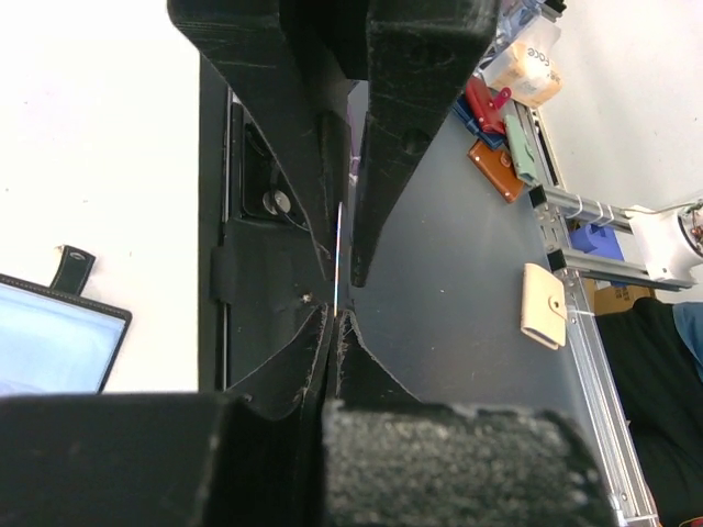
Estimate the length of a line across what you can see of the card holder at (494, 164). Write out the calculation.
Physical size ≈ 10.8 cm
Edge pixels: (476, 141), (520, 192)
Apparent size = √((520 - 476)² + (192 - 141)²) = 67 px
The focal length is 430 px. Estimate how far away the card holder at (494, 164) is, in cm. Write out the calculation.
Distance = focal length × physical size / apparent size = 430 × 10.8 / 67 = 69.3 cm
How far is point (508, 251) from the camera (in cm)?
63.9
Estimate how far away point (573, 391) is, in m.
0.60
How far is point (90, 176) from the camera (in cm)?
37.1
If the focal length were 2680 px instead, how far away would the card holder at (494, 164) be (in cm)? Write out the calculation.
Distance = focal length × physical size / apparent size = 2680 × 10.8 / 67 = 432.0 cm
